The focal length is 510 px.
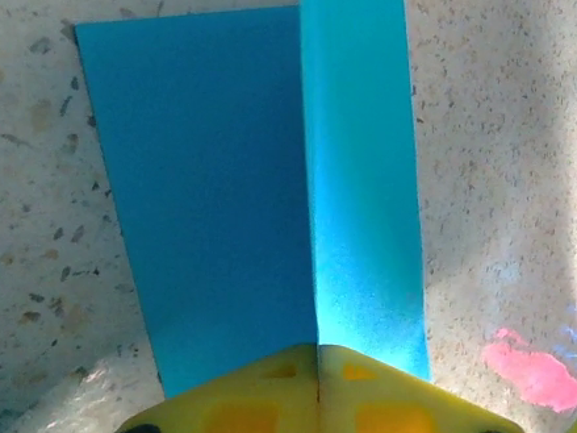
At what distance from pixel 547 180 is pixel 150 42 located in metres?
0.222

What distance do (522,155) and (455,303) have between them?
3.07 inches

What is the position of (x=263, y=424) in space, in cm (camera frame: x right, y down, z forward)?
(-0.3, 2.9, 7.3)

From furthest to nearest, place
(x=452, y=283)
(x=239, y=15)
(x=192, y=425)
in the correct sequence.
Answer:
(x=452, y=283) > (x=239, y=15) > (x=192, y=425)

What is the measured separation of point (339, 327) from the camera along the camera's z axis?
0.148m

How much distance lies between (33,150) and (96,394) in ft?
0.154

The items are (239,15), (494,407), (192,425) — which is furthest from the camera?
(494,407)

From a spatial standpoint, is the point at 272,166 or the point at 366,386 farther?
the point at 272,166

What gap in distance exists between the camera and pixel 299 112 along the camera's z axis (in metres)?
0.124

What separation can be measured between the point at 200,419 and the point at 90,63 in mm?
60

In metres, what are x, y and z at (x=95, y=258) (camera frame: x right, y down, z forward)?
(-0.035, 0.008, 0.095)

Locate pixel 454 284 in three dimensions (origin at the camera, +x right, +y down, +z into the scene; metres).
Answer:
(0.064, 0.026, 0.196)

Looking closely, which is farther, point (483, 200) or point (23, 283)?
point (483, 200)

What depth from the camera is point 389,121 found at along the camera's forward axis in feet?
0.495

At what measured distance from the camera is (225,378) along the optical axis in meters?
0.079

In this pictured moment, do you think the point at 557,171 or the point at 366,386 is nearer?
the point at 366,386

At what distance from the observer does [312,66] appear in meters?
0.125

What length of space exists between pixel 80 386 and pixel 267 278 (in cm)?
4.6

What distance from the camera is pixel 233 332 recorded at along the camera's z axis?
119mm

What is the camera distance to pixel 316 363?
82 millimetres

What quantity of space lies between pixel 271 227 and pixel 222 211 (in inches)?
0.57

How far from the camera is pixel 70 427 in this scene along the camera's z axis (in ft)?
0.319

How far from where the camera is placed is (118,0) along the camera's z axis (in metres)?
0.090
